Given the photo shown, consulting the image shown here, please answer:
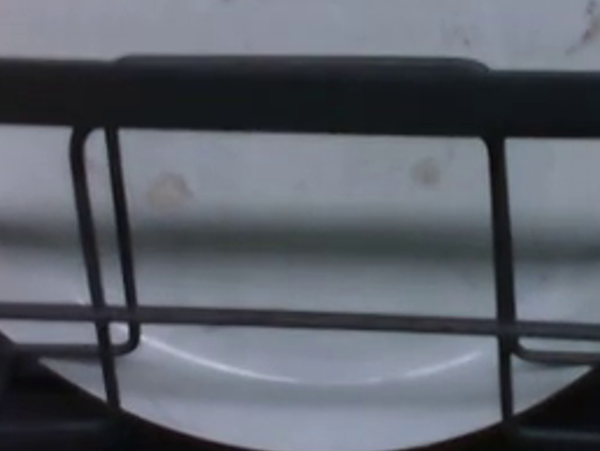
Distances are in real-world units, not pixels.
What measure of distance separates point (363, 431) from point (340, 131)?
0.326 ft

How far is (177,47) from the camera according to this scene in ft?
1.03

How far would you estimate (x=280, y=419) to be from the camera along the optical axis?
12.36 inches

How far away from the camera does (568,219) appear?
29.6 centimetres

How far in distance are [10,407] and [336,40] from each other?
11.3 centimetres

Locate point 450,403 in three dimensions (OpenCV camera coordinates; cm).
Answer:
(3.3, 3.9, 30.7)

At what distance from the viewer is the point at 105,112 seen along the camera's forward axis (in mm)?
232

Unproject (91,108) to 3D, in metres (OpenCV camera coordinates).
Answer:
(-0.032, -0.018, 0.232)

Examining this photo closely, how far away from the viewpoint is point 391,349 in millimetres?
315

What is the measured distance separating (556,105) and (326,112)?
3.7 centimetres

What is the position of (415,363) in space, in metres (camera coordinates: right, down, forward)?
(0.025, 0.031, 0.313)

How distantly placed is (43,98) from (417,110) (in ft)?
0.19

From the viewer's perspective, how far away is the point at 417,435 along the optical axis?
30.6cm

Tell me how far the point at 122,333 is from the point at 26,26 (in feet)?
0.22

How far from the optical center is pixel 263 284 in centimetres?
31.7

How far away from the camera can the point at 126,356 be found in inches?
12.53

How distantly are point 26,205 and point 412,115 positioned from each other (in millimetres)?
115

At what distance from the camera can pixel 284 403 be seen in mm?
315
